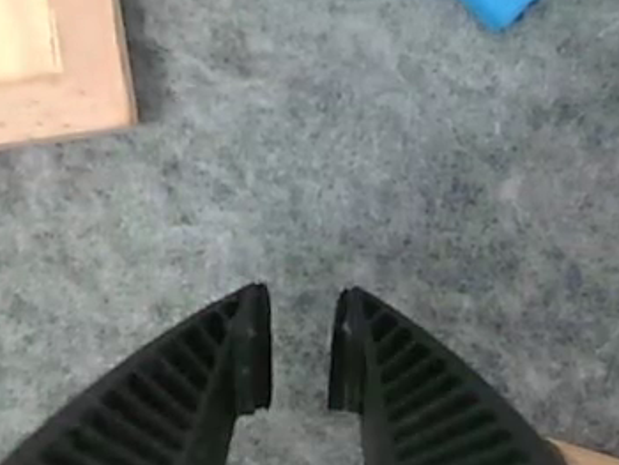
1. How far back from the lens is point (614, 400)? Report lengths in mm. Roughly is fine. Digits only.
155
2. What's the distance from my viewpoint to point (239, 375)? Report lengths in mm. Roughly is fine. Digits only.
117
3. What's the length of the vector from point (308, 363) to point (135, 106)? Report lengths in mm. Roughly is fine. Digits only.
56
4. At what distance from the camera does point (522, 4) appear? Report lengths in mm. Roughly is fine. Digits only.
142
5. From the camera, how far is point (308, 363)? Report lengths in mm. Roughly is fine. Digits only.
148
